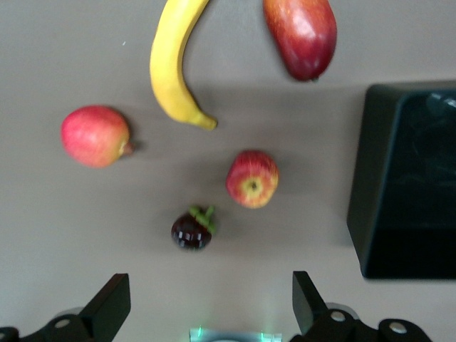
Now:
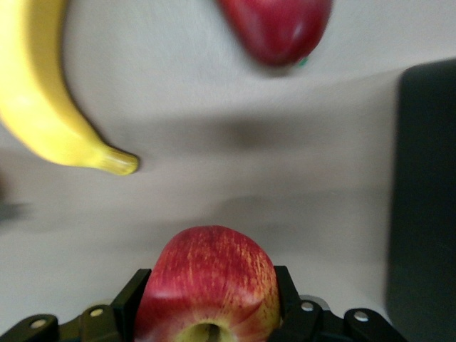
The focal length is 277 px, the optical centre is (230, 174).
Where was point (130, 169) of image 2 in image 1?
[213, 127]
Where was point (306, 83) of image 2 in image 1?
[315, 87]
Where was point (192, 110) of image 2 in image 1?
[251, 95]
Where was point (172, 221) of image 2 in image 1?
[229, 159]
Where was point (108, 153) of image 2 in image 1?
[202, 117]
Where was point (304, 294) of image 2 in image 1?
[300, 210]
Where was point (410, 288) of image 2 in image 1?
[359, 205]
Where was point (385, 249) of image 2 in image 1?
[350, 187]
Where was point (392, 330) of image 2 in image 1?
on the gripper
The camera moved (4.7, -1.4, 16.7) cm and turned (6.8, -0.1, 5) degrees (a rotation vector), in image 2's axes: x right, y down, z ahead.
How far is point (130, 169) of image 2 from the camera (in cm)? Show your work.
Same point in image 1: (213, 127)
Lens distortion: small
Without the rotation = (213, 127) rotated by (-6.8, 0.1, -5) degrees = (211, 162)
Disparity in x = 211 - 130 = 81 px
Pixels from centre = 211 - 230 = -19 px
Depth = (focal length · move right - pixels from centre · move ahead) / disparity = (277 · 4.7 - (-19) · 16.7) / 81 = (1301.9 - (-317.3)) / 81 = 1619.2 / 81 = 20.0 cm
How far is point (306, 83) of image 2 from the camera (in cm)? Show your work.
Same point in image 1: (315, 87)
Lens distortion: small
Without the rotation = (315, 87) rotated by (-6.8, 0.1, -5) degrees = (307, 115)
Disparity in y = 115 - 83 = 32 px
Pixels from centre = 115 - 174 = -59 px
Depth = (focal length · move down - pixels from centre · move ahead) / disparity = (277 · (-1.4) - (-59) · 16.7) / 32 = (-387.8 - (-985.3)) / 32 = 597.5 / 32 = 18.7 cm
